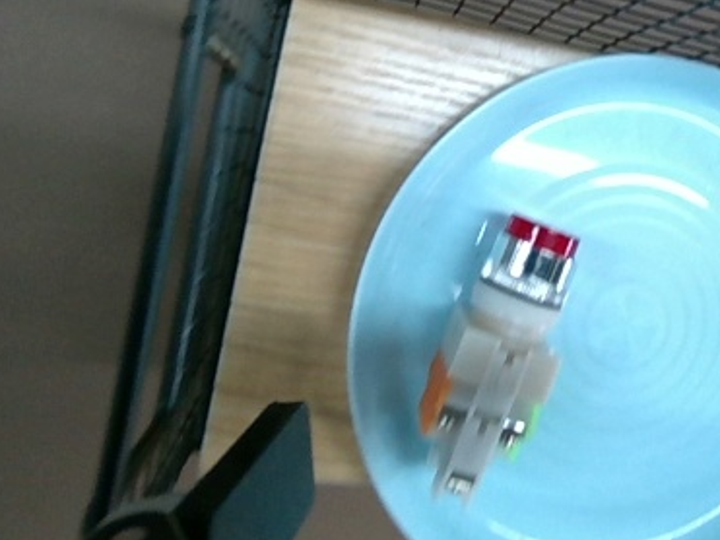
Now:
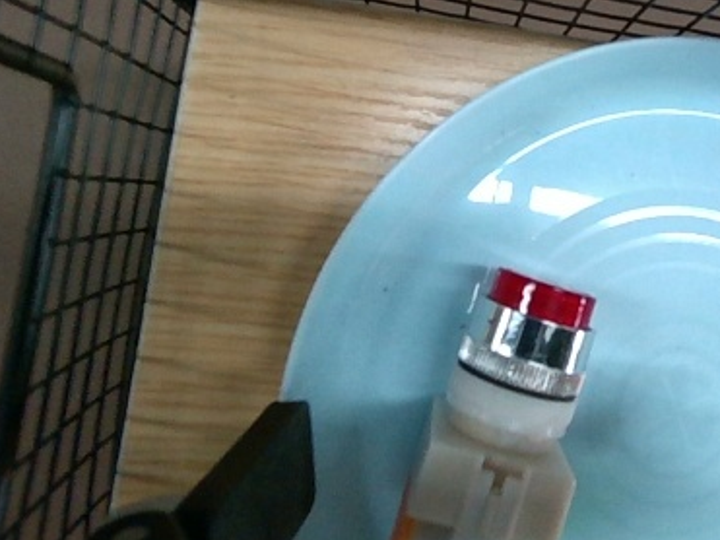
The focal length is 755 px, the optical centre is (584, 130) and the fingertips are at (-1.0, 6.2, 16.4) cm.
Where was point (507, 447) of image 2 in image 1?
[515, 336]
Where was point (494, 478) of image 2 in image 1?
[507, 356]
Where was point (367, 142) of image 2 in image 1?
[415, 113]
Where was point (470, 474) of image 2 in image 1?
[491, 352]
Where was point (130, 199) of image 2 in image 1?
[244, 145]
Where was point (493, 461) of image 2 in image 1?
[507, 345]
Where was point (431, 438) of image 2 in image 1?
[465, 326]
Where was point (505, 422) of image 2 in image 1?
[514, 319]
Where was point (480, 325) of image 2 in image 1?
[498, 253]
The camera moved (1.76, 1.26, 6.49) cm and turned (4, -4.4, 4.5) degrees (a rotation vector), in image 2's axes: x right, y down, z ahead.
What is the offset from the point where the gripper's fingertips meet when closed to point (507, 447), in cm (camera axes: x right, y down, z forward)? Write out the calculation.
In image 1: (515, 336)
Lens distortion: small
With the camera's turn undone = (515, 336) rotated by (-4, 4.4, -4.5) degrees = (591, 396)
Parallax in x = 591 - 507 = 84 px
Pixels from centre = 591 - 584 = 7 px
Depth = (focal length × move right - pixels from centre × move ahead) / parallax = (755 × 1.76 - 7 × 6.49) / 84 = (1328.8 - 45.43) / 84 = 1283.37 / 84 = 15.3 cm
Right of the camera = (x - centre x) × depth / focal length = (507 - 584) × 15.3 / 755 = -1.6 cm
Down from the camera = (y - centre y) × depth / focal length = (447 - 130) × 15.3 / 755 = 6.4 cm
Offset = (right, down, depth) - fingertips = (-1.6, 6.4, 15.3) - (-1.0, 6.2, 16.4) = (-0.6, 0.2, -1.1) cm
Between the fingers? yes
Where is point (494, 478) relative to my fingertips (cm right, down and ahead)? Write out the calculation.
In image 1: (507, 356)
Lens distortion: small
With the camera's turn undone = (507, 356) rotated by (-4, 4.4, -4.5) degrees = (584, 417)
Parallax in x = 584 - 494 = 90 px
Pixels from centre = 584 - 584 = 0 px
Depth = (focal length × move right - pixels from centre × move ahead) / parallax = (755 × 1.76 - 0 × 6.49) / 90 = (1328.8 - 0) / 90 = 1328.8 / 90 = 14.8 cm
Right of the camera = (x - centre x) × depth / focal length = (494 - 584) × 14.8 / 755 = -1.8 cm
Down from the camera = (y - centre y) × depth / focal length = (478 - 130) × 14.8 / 755 = 6.8 cm
Offset = (right, down, depth) - fingertips = (-1.8, 6.8, 14.8) - (-1.0, 6.2, 16.4) = (-0.8, 0.6, -1.6) cm
Between the fingers? yes
